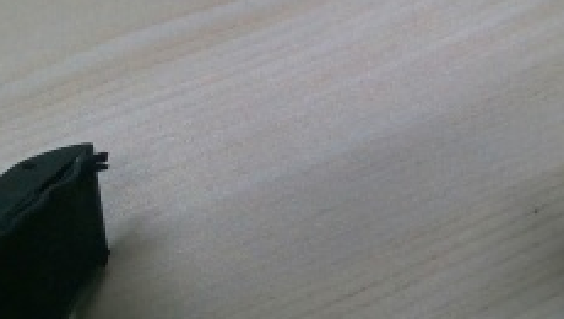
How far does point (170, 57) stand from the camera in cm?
12.0

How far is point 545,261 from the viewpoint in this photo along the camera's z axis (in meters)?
0.098

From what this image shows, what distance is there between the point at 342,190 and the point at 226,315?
32 mm

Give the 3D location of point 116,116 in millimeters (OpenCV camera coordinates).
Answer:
(-35, -9, 115)

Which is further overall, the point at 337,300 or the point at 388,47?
the point at 388,47

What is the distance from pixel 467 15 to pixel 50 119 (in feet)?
0.315

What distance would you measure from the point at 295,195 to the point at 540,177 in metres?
0.049

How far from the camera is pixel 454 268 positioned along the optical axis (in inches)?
3.86

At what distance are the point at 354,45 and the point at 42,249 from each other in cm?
7.7

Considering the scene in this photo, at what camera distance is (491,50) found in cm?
11.7

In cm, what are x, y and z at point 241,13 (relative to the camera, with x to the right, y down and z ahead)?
(-0.9, -3.4, 12.5)

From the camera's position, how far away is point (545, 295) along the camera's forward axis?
95 millimetres

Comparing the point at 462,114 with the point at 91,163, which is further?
the point at 462,114

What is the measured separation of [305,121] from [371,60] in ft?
0.070

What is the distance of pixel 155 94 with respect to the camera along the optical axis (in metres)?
0.116

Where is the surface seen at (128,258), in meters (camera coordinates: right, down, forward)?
(-0.029, 0.019, 0.102)

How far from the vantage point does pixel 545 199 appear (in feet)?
0.337

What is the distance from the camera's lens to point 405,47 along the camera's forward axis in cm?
11.9

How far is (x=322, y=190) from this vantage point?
0.346 feet

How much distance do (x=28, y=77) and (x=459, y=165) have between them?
9.5 cm
